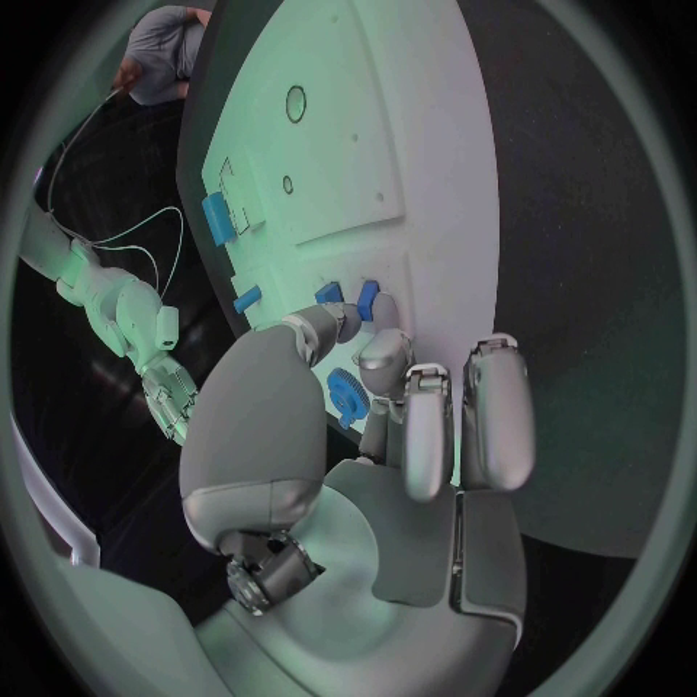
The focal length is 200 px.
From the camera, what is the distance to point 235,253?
280 mm

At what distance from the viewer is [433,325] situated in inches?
4.90

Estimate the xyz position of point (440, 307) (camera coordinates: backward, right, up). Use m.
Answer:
(-0.114, 0.056, 0.021)

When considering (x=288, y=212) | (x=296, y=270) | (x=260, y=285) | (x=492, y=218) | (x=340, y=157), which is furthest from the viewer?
(x=260, y=285)

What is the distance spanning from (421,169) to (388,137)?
2.2 cm

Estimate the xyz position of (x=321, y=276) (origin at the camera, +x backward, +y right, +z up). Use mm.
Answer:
(-160, -25, 48)

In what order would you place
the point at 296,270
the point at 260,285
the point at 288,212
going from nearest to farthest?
the point at 288,212, the point at 296,270, the point at 260,285

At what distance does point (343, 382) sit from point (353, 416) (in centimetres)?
4.1

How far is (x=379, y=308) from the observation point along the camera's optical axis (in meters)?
0.122

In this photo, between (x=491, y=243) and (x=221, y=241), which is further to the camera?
(x=221, y=241)

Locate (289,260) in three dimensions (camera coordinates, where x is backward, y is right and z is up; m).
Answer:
(-0.192, -0.064, 0.073)

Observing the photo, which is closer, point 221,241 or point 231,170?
point 231,170

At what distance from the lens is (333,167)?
4.05 inches

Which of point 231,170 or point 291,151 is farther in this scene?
point 231,170

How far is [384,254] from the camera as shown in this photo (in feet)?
0.374

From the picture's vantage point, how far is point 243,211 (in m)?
0.168

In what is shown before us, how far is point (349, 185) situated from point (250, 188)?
5.08 inches

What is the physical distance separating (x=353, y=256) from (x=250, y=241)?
0.180 metres

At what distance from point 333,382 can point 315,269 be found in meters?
0.112

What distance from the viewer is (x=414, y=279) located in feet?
0.384

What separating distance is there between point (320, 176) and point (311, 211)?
0.024m

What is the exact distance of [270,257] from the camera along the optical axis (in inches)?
8.38

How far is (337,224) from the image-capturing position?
0.123 metres
